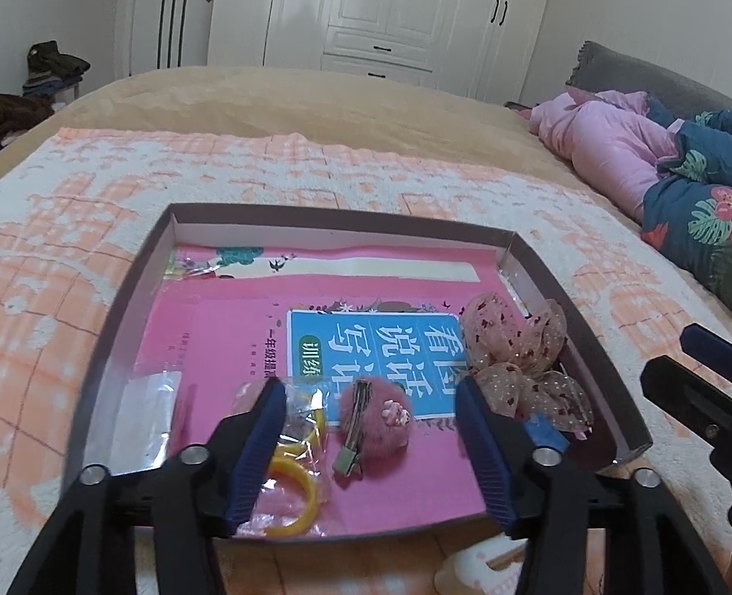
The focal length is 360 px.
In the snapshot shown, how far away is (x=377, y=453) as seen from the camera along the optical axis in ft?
0.521

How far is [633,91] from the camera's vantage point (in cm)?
118.9

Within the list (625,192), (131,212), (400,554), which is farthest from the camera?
(625,192)

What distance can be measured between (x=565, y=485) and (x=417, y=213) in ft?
1.104

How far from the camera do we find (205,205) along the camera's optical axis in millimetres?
252

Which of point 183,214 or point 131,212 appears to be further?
point 131,212

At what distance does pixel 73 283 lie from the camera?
0.206 metres

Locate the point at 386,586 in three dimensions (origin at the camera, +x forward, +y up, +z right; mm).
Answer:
(120, -125, 9)

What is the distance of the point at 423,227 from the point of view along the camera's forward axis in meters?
0.299

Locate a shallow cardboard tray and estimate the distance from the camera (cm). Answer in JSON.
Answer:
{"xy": [123, 329], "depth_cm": 16.9}

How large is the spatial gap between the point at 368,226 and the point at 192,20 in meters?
3.031

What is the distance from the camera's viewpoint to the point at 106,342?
0.491 ft

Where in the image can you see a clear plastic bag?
(289,481)

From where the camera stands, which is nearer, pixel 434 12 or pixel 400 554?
pixel 400 554

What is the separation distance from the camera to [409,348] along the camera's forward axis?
0.748ft

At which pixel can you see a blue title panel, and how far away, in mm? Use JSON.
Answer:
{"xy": [370, 347], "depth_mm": 223}

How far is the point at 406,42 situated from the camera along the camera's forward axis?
6.794 feet

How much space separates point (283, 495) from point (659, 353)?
0.366 metres

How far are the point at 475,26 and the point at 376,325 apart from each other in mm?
2768

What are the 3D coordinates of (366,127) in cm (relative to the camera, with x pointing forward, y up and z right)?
(63.9, 32.1, 0.1)

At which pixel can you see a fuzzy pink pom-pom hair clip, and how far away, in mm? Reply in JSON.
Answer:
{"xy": [378, 423], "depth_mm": 156}
